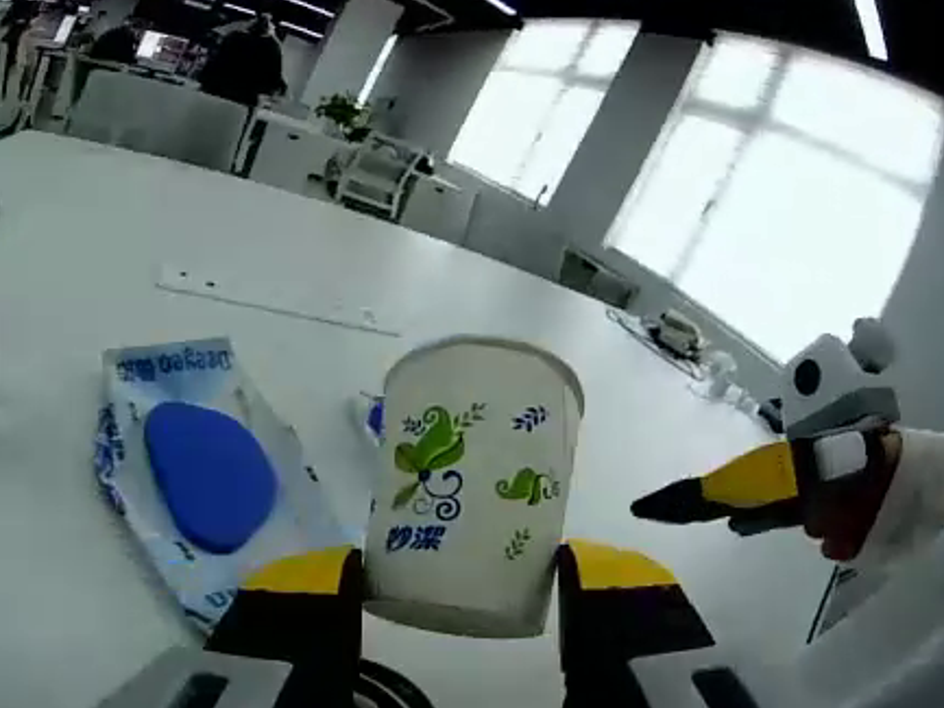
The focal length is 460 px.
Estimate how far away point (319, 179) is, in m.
3.034
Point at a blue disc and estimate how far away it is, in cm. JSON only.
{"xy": [216, 480], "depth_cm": 22.6}
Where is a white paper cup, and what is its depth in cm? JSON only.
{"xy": [482, 410], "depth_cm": 11.4}
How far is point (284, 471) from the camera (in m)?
0.262
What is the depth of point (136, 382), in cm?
24.9
